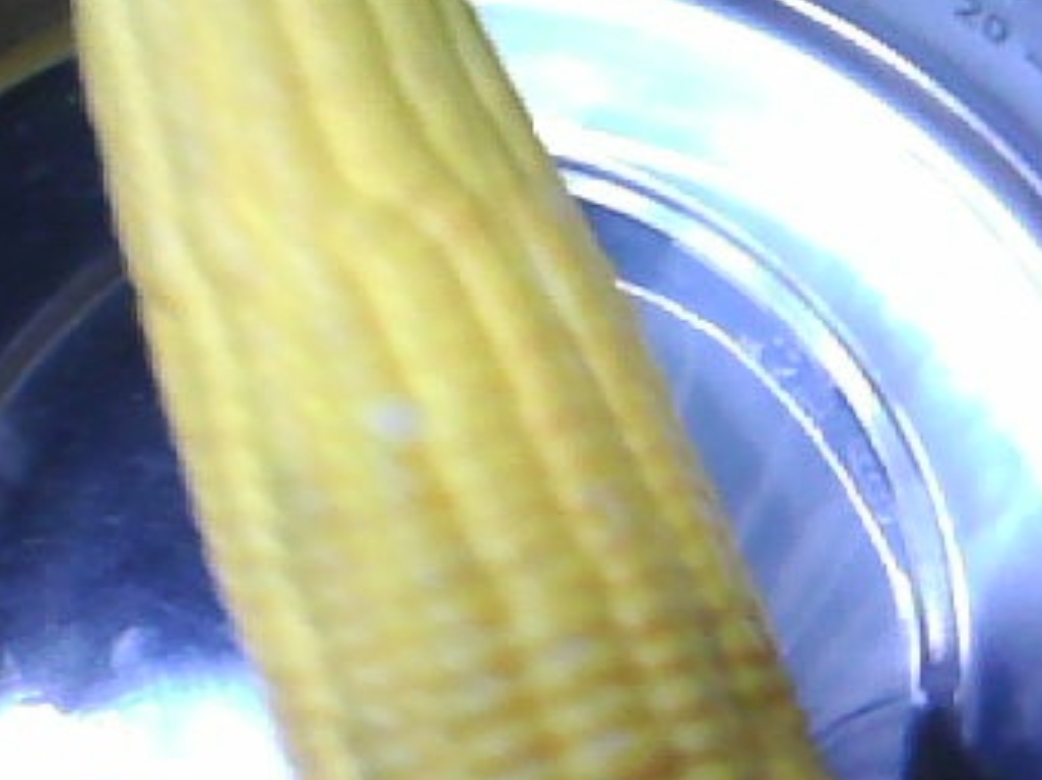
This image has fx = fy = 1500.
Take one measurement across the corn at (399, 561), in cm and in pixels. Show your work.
Actual span ≈ 3.7 cm
Opposite edges: (236, 621), (691, 456)
Apparent span = √((691 - 236)² + (621 - 456)²) = 484 px
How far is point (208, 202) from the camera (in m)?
0.11
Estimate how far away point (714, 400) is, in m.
0.19
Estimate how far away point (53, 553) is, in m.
0.18
